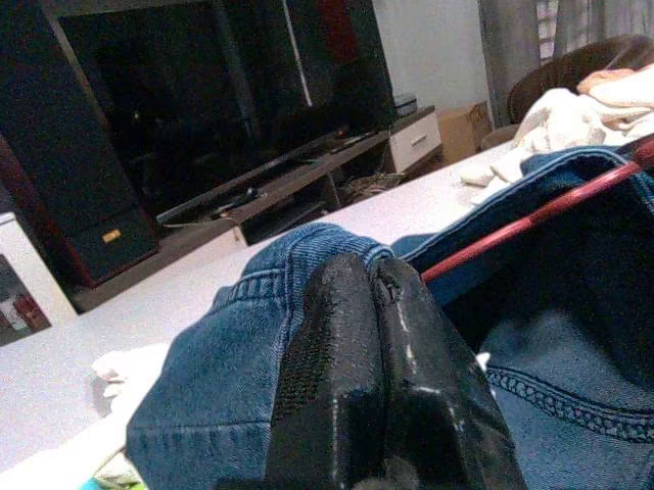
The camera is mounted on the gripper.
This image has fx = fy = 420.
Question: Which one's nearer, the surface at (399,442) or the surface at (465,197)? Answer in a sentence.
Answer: Comparing the surface at (399,442) with the surface at (465,197), the nearer to the camera is the surface at (399,442).

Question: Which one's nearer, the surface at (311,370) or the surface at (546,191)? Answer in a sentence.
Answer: Comparing the surface at (311,370) with the surface at (546,191), the nearer to the camera is the surface at (311,370).

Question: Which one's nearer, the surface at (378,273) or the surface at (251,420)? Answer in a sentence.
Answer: Comparing the surface at (378,273) with the surface at (251,420), the nearer to the camera is the surface at (378,273).

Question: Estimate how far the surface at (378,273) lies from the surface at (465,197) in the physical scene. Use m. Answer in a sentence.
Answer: The Euclidean distance from the surface at (465,197) to the surface at (378,273) measures 0.627 metres.

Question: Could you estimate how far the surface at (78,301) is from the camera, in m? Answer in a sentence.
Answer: By my estimate, the surface at (78,301) is 1.094 metres from the camera.

